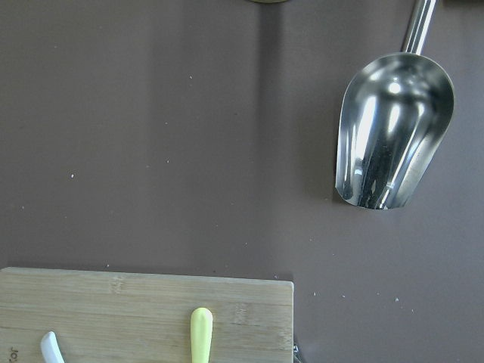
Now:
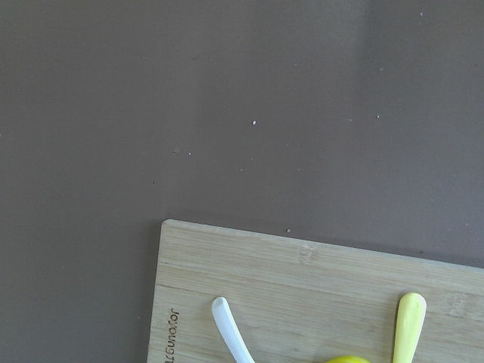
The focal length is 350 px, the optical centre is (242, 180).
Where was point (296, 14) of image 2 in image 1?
[96, 85]
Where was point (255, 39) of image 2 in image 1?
[67, 107]
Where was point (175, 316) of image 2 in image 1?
[14, 354]
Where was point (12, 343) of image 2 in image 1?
out of view
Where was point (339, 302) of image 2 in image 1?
[146, 323]
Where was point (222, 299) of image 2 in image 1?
[51, 333]
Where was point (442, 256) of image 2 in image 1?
[230, 273]
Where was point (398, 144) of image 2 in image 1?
[185, 182]
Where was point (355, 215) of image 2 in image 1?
[158, 245]
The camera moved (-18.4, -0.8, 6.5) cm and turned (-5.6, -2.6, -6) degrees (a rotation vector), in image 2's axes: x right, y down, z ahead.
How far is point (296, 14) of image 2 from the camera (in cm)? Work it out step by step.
Match in image 1: (96, 85)
Lens distortion: small
Corrected for the turn = (96, 85) rotated by (5.6, 2.6, 6) degrees = (122, 35)
Parallax in x = 122 − 296 = -174 px
Pixels from centre = 122 − 242 = -120 px
Depth = (focal length × move right − pixels from centre × move ahead) / parallax = (350 × (-18.4) − (-120) × 6.5) / (-174) = (-6440 − (-780)) / (-174) = -5660 / (-174) = 32.5 cm
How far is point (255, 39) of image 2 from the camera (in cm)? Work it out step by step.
Match in image 1: (67, 107)
Lens distortion: small
Corrected for the turn = (67, 107) rotated by (5.6, 2.6, 6) degrees = (92, 55)
Parallax in x = 92 − 255 = -163 px
Pixels from centre = 92 − 242 = -150 px
Depth = (focal length × move right − pixels from centre × move ahead) / parallax = (350 × (-18.4) − (-150) × 6.5) / (-163) = (-6440 − (-975)) / (-163) = -5465 / (-163) = 33.5 cm
